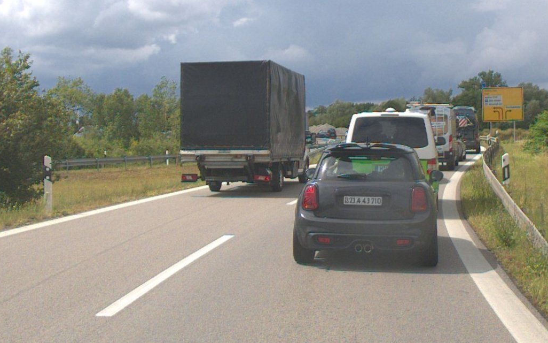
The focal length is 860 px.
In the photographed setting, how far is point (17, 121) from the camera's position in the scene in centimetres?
2362

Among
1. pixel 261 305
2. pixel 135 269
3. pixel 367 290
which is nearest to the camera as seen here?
pixel 261 305

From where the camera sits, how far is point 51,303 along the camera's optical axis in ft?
26.5

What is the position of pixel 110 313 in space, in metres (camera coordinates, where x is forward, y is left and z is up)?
(7.59, 1.42, -1.17)

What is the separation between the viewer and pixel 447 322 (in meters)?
7.18

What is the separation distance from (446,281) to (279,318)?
8.46 feet

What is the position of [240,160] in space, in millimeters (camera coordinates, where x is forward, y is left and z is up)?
(21072, 806, 249)

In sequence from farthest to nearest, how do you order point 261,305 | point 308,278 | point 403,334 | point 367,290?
1. point 308,278
2. point 367,290
3. point 261,305
4. point 403,334

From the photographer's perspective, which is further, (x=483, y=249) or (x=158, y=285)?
(x=483, y=249)

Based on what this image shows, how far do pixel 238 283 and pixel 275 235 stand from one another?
14.0 feet

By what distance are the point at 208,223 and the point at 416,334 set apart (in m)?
8.57

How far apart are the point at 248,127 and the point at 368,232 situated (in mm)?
11421

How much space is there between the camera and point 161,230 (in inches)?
557

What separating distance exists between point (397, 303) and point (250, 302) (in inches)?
53.6

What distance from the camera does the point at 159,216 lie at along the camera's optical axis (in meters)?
16.7

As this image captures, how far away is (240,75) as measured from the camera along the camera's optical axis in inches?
828

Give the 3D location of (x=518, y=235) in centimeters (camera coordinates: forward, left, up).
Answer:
(1221, -348, -86)

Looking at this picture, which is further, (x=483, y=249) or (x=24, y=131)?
(x=24, y=131)

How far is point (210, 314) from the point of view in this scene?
24.6 ft

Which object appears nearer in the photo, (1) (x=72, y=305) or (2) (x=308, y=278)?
(1) (x=72, y=305)

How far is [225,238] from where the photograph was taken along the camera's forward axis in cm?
1296

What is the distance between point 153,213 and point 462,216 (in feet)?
20.0

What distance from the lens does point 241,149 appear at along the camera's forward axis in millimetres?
21013
